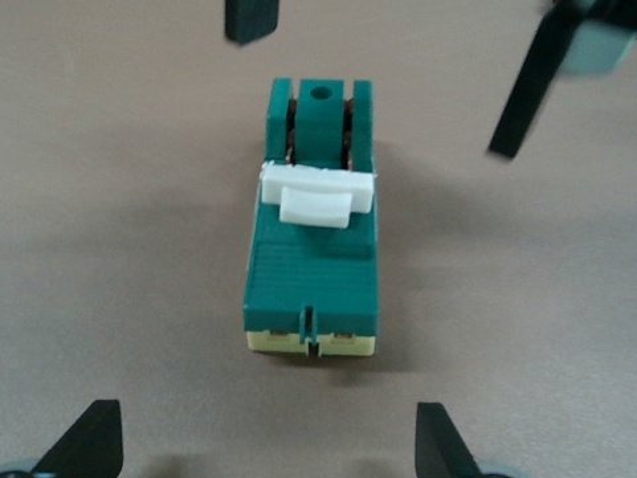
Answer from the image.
Q1. Depth estimate for the surface at <281, 231>, please.
A1. 17.9 centimetres.

Q2. Give the pixel coordinates of a can.
A2. The camera can't see the can from here.

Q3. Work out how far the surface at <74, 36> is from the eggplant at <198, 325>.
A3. I can't spot any eggplant.

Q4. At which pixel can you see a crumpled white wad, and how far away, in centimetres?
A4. This photo doesn't show any crumpled white wad.

Q5. How big is the depth gap between the surface at <145, 90> and the load switch at <311, 233>?
A5. 10.8 centimetres.

Q6. Point to the smooth white plastic lever.
A6. <318, 192>

